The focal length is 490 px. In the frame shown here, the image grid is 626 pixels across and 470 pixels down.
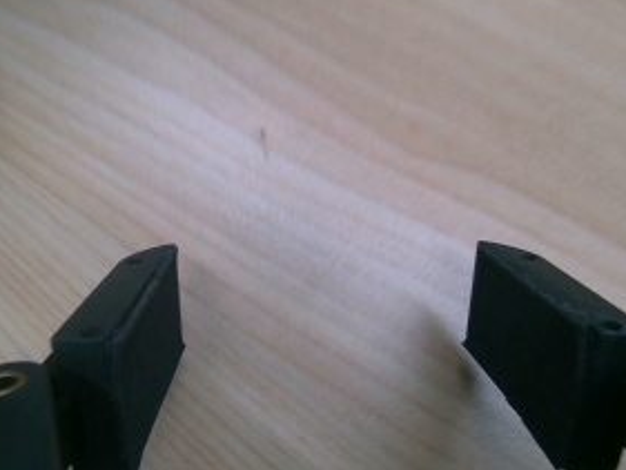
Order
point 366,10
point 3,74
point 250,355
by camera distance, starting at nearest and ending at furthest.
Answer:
point 250,355 < point 3,74 < point 366,10

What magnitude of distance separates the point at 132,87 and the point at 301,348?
90 millimetres

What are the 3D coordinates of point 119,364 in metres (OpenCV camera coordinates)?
(-0.025, 0.017, 0.062)

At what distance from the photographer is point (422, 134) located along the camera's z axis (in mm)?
139

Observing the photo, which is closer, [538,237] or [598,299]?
[598,299]

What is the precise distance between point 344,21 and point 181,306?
10.6 centimetres

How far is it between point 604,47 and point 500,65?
0.122ft

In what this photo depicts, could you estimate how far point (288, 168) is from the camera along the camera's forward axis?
130 mm

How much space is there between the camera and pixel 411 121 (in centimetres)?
14.1

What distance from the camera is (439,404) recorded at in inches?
4.14

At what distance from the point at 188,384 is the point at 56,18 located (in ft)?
0.409

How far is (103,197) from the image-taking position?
122 millimetres

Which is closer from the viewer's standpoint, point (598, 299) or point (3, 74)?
point (598, 299)

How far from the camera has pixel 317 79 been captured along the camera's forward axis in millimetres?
146

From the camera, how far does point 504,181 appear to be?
13.3 centimetres

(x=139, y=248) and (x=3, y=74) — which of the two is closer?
(x=139, y=248)

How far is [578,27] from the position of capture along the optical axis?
16.4cm

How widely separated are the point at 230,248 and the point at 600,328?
79 mm

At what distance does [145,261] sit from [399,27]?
0.118m

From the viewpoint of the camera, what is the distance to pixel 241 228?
12.1 cm

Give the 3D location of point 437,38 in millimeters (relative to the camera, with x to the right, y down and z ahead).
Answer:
(40, -62, 157)

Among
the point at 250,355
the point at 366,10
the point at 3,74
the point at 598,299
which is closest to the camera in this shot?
the point at 598,299

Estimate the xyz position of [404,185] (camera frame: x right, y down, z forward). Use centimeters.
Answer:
(2.4, -1.3, 13.0)
